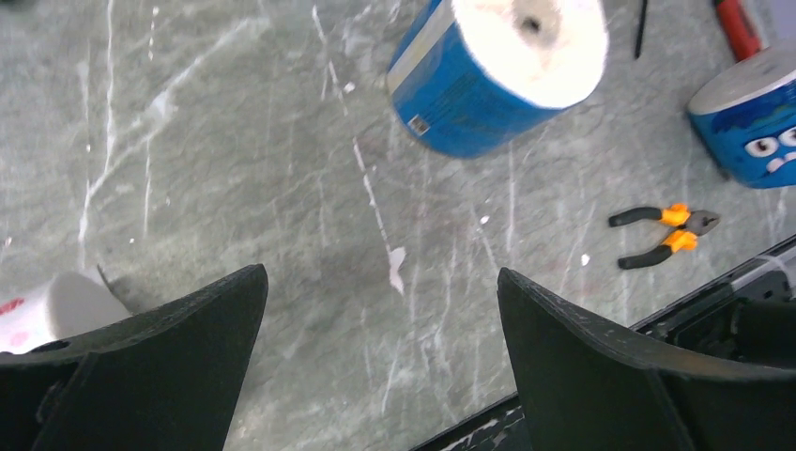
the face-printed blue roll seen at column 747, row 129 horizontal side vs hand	right
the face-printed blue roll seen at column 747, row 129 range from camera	37 cm
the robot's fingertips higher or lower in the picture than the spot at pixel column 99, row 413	higher
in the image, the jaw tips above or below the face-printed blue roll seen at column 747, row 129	below
